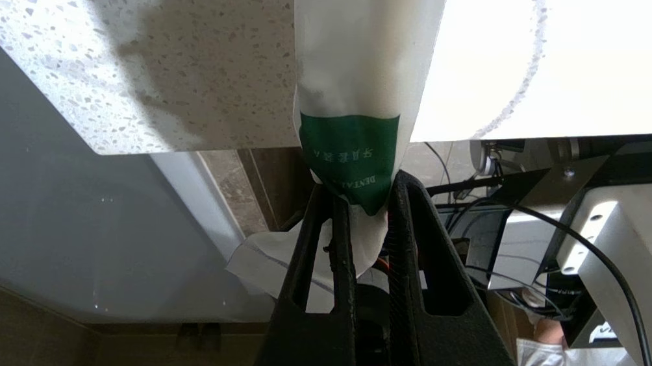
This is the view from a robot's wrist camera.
- If you measured from the camera, would the point at (76, 288) or the point at (329, 351) be closer?
a. the point at (329, 351)
b. the point at (76, 288)
- a.
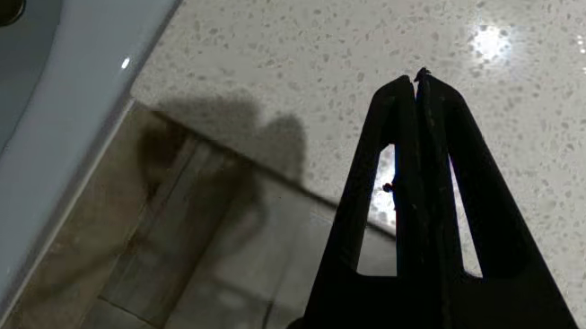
- If you measured from the camera, would the point at (33, 228) or the point at (471, 14) be closer?
a. the point at (33, 228)
b. the point at (471, 14)
- b.
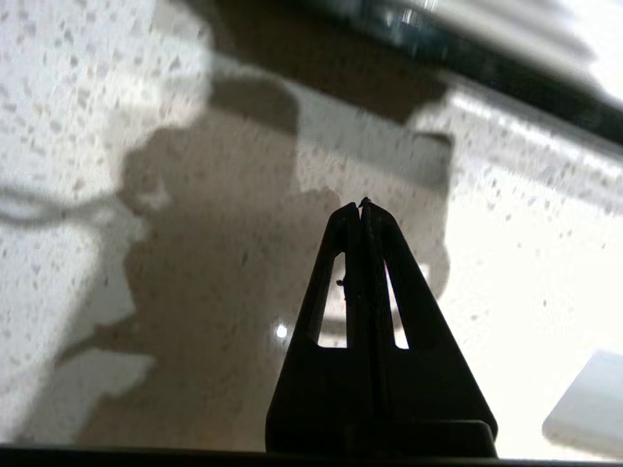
- If you measured from the camera, would the point at (536, 335) or the point at (136, 160) be closer?
a. the point at (536, 335)
b. the point at (136, 160)
- b.
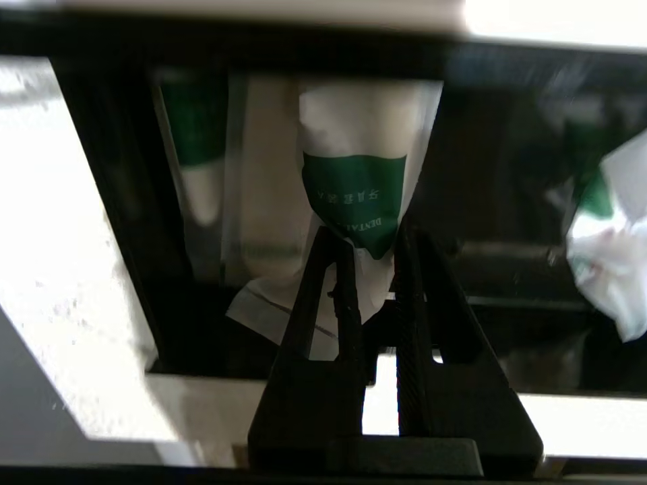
- If you measured from the camera, would the point at (474, 29) or the point at (225, 214) be closer?
a. the point at (474, 29)
b. the point at (225, 214)
- a.
